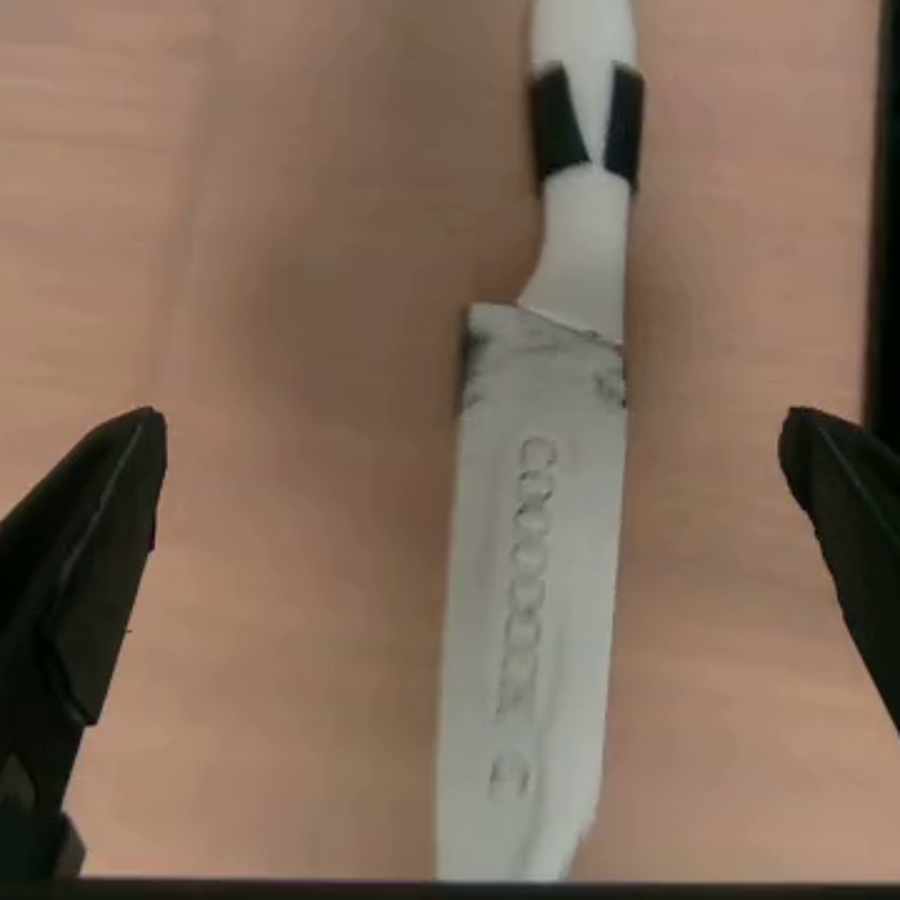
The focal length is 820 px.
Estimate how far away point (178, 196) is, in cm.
26.3
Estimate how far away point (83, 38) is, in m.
0.276
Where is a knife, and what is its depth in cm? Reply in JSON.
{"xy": [536, 516], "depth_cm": 22.4}
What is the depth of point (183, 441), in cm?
24.4
